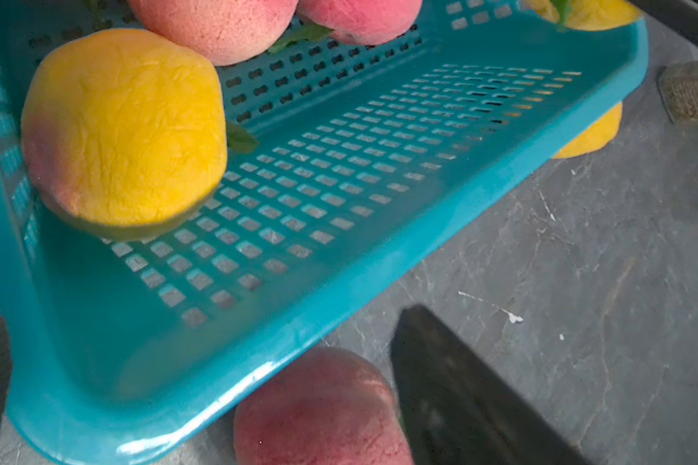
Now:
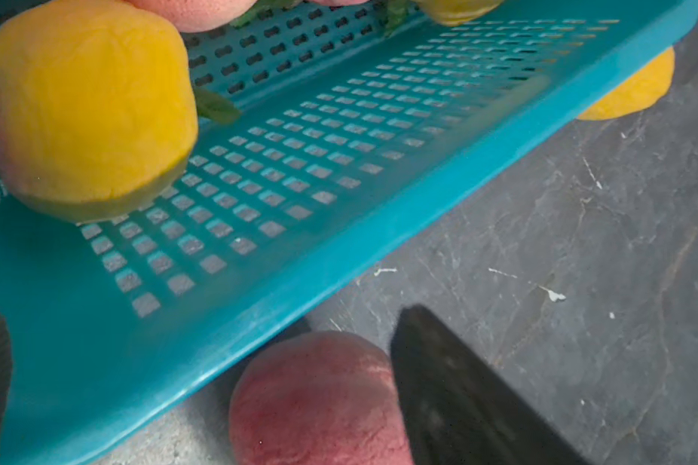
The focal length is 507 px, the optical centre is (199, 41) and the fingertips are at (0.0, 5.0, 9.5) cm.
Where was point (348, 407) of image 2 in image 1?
[349, 416]
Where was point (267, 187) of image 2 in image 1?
[286, 212]
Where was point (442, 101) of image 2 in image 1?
[435, 139]
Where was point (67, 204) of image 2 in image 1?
[114, 224]
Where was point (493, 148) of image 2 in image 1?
[485, 184]
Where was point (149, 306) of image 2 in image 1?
[198, 319]
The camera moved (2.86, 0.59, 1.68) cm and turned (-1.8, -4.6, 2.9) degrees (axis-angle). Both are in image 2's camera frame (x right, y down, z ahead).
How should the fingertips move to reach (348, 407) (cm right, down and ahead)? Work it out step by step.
Same point in image 1: (349, 416)
Lens distortion: small
Without the rotation = (349, 416) rotated by (1.8, 4.6, -2.9) degrees = (409, 393)
Parallax in x = 409 - 348 = 61 px
Pixels from centre = 409 - 199 = 210 px
Depth = (focal length · move right - pixels from centre · move ahead) / parallax = (507 · 2.86 - 210 · 1.68) / 61 = (1450.02 - 352.8) / 61 = 1097.22 / 61 = 18.0 cm
Right of the camera ≈ 5.3 cm
Down from the camera ≈ 12.2 cm
From the fingertips = (right, down, depth) - fingertips = (5.3, 12.2, 18.0) - (0.0, 5.0, 9.5) = (5.3, 7.2, 8.5) cm
Between the fingers? no
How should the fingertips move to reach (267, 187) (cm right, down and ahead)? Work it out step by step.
Same point in image 1: (286, 212)
Lens distortion: small
Without the rotation = (286, 212) rotated by (1.8, 4.6, -2.9) degrees = (336, 192)
Parallax in x = 336 - 267 = 69 px
Pixels from centre = 336 - 199 = 137 px
Depth = (focal length · move right - pixels from centre · move ahead) / parallax = (507 · 2.86 - 137 · 1.68) / 69 = (1450.02 - 230.16) / 69 = 1219.86 / 69 = 17.7 cm
Right of the camera ≈ 2.4 cm
Down from the camera ≈ 4.7 cm
From the fingertips = (right, down, depth) - fingertips = (2.4, 4.7, 17.7) - (0.0, 5.0, 9.5) = (2.4, -0.3, 8.2) cm
Between the fingers? no
